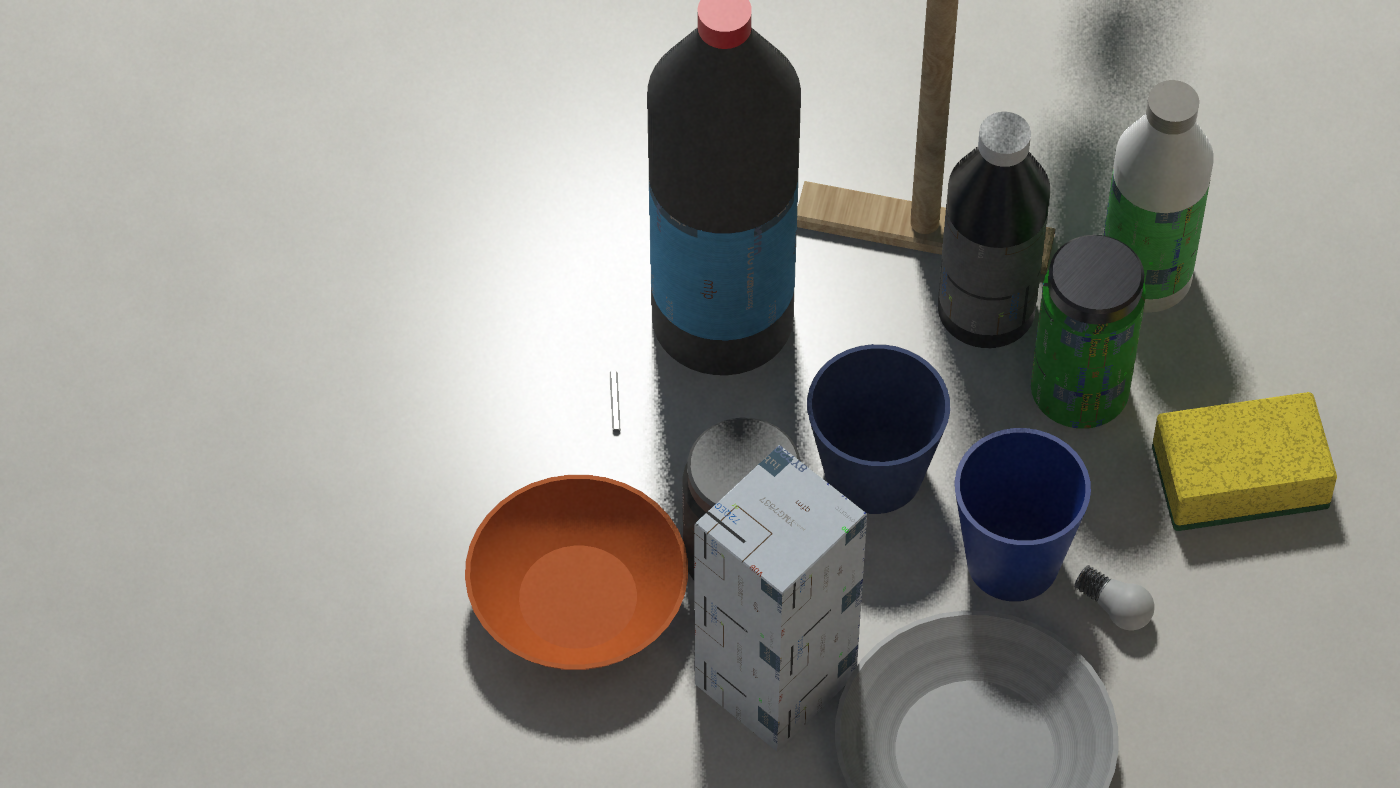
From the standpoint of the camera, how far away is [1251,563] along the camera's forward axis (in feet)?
8.083

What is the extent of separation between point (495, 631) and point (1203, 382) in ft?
1.535

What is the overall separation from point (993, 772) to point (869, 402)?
0.246m

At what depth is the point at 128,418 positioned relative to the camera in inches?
99.13

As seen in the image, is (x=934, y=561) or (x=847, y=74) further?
(x=847, y=74)

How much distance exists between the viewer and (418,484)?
2493 mm

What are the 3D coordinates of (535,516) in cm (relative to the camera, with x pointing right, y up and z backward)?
(-9.8, -7.3, -245.9)

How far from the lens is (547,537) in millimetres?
2463

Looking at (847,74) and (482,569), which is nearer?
(482,569)

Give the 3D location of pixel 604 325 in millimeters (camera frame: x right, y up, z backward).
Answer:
(-59, 42, -2553)

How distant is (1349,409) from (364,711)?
626 mm

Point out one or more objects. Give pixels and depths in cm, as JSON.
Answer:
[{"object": "bottle", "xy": [1162, 191], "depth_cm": 244.8}, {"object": "jar", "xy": [1088, 331], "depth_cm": 241.6}]

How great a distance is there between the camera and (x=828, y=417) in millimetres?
2474

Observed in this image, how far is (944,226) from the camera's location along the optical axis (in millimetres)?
2488

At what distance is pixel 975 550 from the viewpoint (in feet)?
7.901

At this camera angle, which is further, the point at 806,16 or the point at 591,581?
the point at 806,16

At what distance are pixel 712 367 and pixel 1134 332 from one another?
0.265m

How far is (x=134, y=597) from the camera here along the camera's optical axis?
245.2 centimetres
